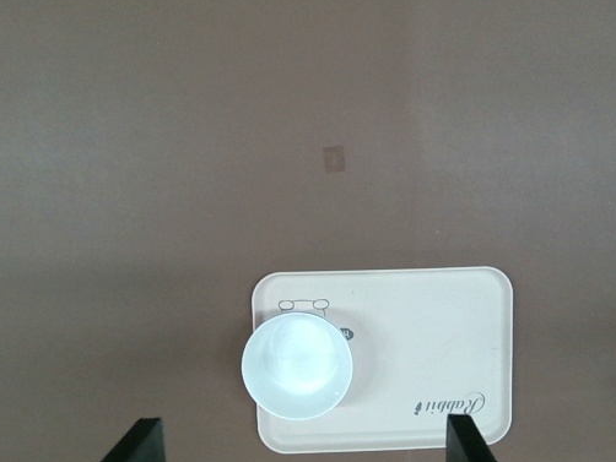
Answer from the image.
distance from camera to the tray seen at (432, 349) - 56 cm
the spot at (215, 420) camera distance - 57 cm
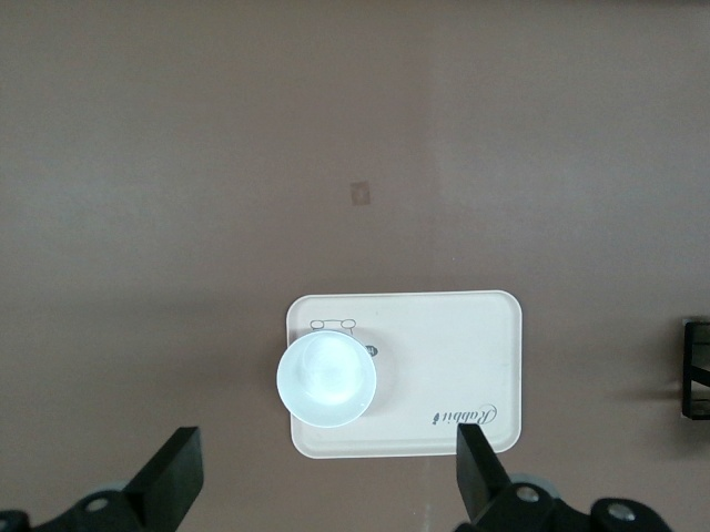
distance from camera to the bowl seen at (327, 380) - 56 cm
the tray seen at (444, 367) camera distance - 57 cm
